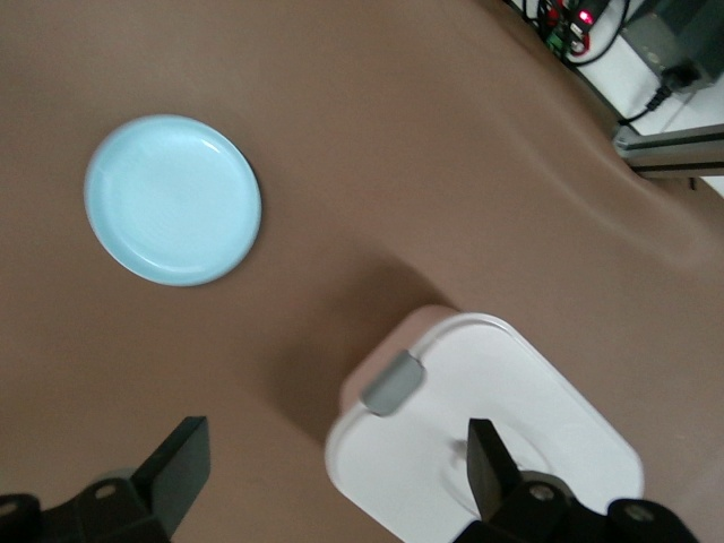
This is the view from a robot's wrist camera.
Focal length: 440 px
hey which is further back, the spot at pixel (67, 261) or the spot at pixel (394, 407) the spot at pixel (67, 261)
Is the distance from the camera to the spot at pixel (618, 24) smaller than the distance from the camera to the spot at pixel (286, 498)? Reply YES or NO. YES
How far is it from the spot at pixel (660, 240) over to the spot at pixel (394, 407)? about 17.8 in
Distance of the spot at pixel (660, 240) from camera < 60 in? Reply YES or NO. YES
Distance of the spot at pixel (155, 417) relative to the spot at pixel (67, 261)? about 8.5 in
